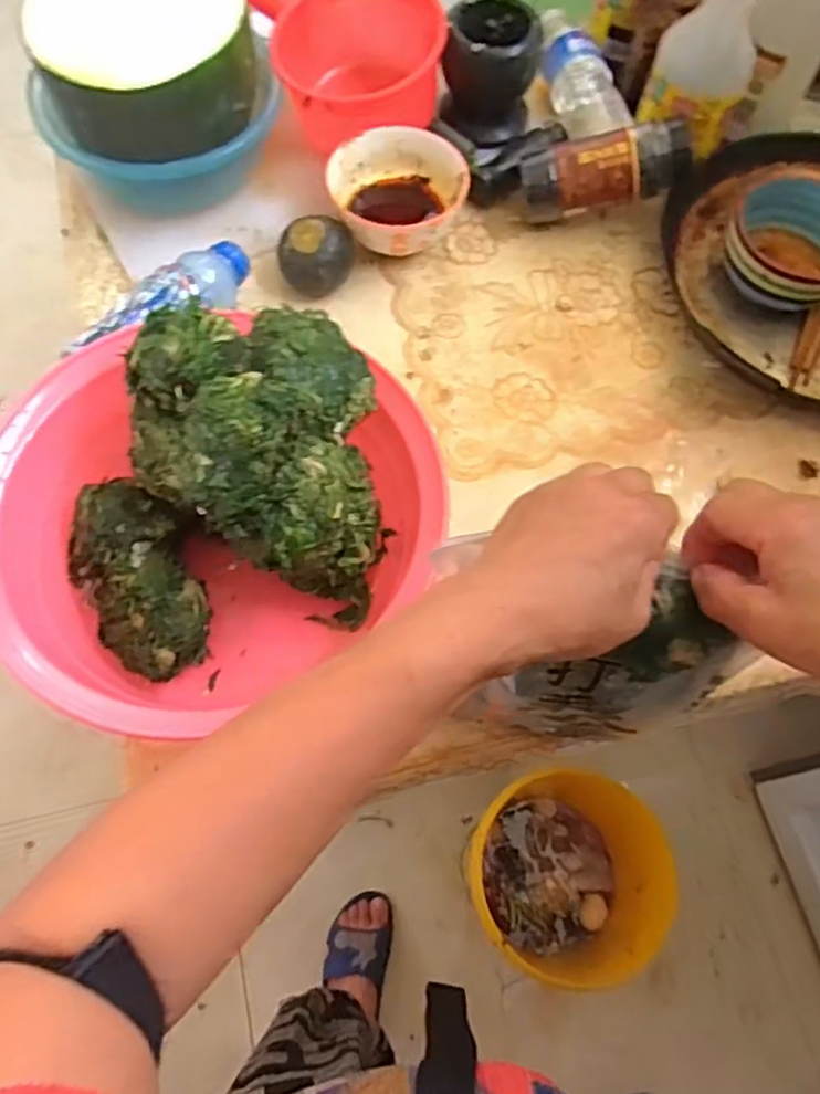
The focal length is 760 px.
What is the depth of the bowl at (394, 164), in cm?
72.9
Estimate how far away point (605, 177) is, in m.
0.709
